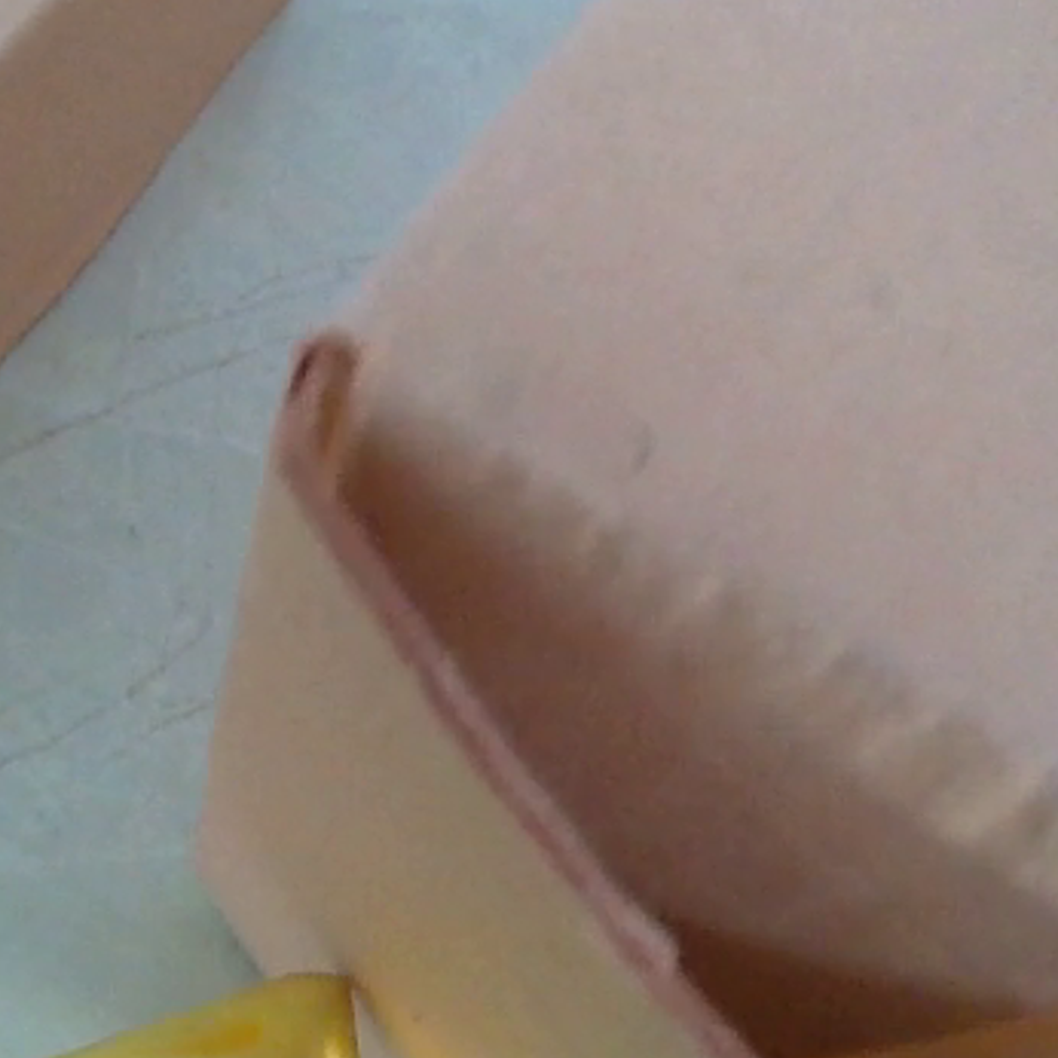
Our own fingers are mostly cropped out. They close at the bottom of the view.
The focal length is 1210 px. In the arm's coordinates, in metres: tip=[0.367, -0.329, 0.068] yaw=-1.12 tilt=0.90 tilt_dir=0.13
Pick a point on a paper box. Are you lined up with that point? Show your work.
Paper box: pixel (894, 463)
Spot straight below the gripper: (549, 1042)
Offset right in the image ≈ -0.011 m, after correcting for the viewing angle (in raw pixels, the point is right of the landing spot)
Offset up in the image ≈ 0.019 m
Image right, in the arm's axes = (cos(yaw), sin(yaw)) = (cos(-1.12), sin(-1.12)) = (0.436, -0.900)
Image up, in the arm's axes = (-sin(yaw), cos(yaw)) = (0.900, 0.436)
Move = offset right × image right + offset up × image up = -0.011 × (0.436, -0.900) + 0.019 × (0.900, 0.436) = (0.012, 0.018) m
Goal = tip + move = (0.367, -0.329) + (0.012, 0.018) = (0.379, -0.311) m
Distance to move = √(0.012² + 0.018²) = 0.022 m
Lined up (within 0.02 m)? 0.022 ≥ 0.02, so no
